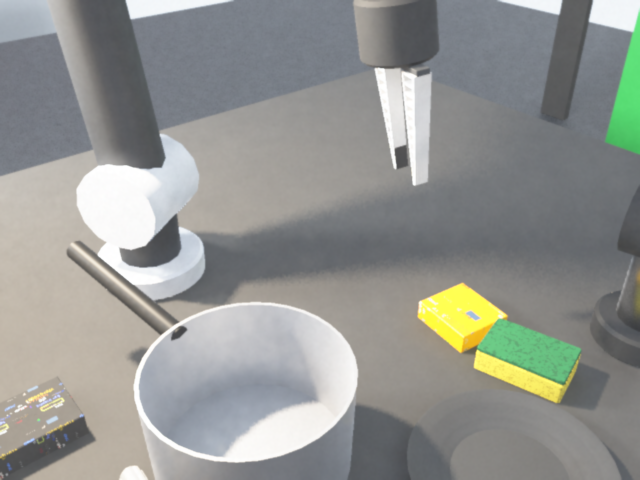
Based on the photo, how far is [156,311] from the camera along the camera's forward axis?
26.34 inches

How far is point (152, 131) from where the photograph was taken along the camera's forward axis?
31.66 inches

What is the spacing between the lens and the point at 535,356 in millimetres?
740

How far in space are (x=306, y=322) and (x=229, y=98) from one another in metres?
3.11

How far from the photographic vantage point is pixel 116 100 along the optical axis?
2.492 ft

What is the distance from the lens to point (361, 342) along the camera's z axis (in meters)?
0.81

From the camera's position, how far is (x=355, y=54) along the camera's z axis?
168.49 inches

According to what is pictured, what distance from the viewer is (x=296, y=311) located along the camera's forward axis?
0.68 meters

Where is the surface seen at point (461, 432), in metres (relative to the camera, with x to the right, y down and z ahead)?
(0.145, 0.198, 0.684)

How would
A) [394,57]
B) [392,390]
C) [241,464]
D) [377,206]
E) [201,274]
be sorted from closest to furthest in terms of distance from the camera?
[241,464], [394,57], [392,390], [201,274], [377,206]

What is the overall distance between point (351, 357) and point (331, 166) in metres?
0.63

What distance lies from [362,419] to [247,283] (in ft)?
0.92

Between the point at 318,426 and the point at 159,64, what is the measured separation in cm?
377.4

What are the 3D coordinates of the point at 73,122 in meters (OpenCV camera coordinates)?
(-1.239, -0.591, 3.349)

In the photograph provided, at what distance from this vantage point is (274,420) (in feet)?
2.30

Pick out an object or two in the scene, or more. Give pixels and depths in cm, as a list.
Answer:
- pot [239,388]: 73.9 cm
- box [459,316]: 81.0 cm

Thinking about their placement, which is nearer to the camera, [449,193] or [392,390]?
[392,390]

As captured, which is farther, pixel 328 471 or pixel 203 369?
pixel 203 369
